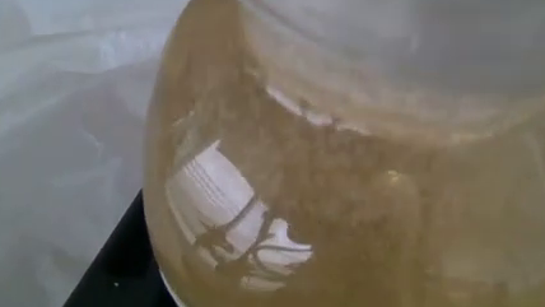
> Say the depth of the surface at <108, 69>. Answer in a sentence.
Relative to the camera, the surface at <108, 69> sits at a depth of 192 millimetres.
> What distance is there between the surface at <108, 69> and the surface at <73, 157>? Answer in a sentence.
Measured point to point, the surface at <108, 69> and the surface at <73, 157> are 48 millimetres apart.
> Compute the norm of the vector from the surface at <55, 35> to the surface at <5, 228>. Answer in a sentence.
Measured point to point, the surface at <55, 35> and the surface at <5, 228> are 99 millimetres apart.
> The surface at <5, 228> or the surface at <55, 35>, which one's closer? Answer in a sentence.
Of the surface at <5, 228> and the surface at <55, 35>, the one nearer the lens is the surface at <5, 228>.
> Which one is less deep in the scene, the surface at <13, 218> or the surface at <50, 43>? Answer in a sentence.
Of the surface at <13, 218> and the surface at <50, 43>, the one in front from the camera's view is the surface at <13, 218>.
